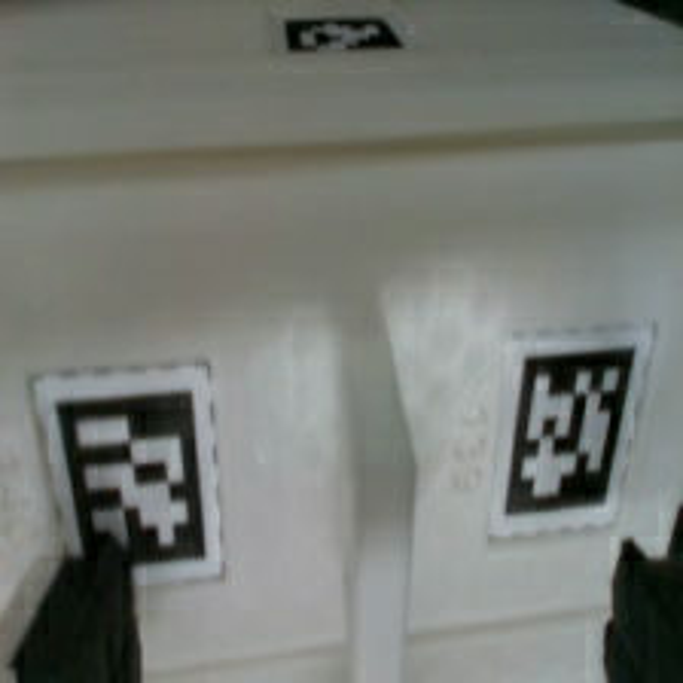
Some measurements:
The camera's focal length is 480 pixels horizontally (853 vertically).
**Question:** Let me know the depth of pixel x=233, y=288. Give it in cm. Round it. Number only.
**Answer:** 7

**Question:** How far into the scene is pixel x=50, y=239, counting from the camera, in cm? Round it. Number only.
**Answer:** 6

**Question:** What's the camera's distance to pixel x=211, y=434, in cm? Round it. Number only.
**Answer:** 7

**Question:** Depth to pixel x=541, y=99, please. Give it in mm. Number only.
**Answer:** 71

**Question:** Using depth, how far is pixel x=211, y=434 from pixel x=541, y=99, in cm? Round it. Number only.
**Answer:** 6

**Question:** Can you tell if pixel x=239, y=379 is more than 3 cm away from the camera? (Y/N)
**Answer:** Y

